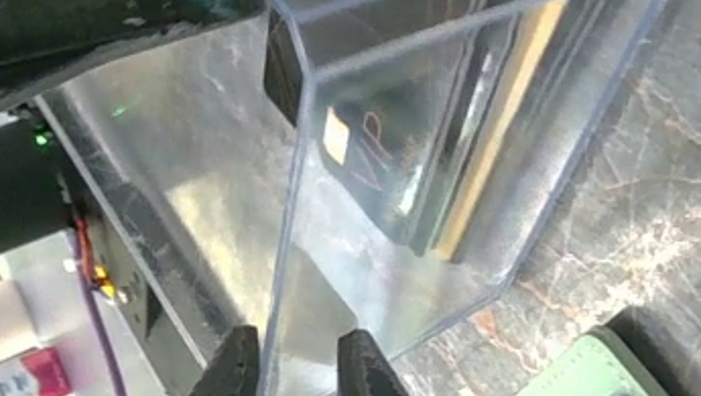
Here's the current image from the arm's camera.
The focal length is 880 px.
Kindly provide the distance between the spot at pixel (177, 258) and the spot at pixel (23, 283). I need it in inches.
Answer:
20.8
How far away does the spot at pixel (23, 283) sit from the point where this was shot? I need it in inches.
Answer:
33.3
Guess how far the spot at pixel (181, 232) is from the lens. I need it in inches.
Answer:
14.2
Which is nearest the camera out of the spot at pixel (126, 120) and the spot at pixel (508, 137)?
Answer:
spot at pixel (508, 137)
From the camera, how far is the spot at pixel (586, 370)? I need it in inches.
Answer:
6.5
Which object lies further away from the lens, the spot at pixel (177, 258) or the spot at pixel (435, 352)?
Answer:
spot at pixel (177, 258)
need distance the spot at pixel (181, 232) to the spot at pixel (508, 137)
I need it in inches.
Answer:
9.2
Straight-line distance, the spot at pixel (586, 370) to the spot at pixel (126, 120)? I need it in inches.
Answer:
10.1
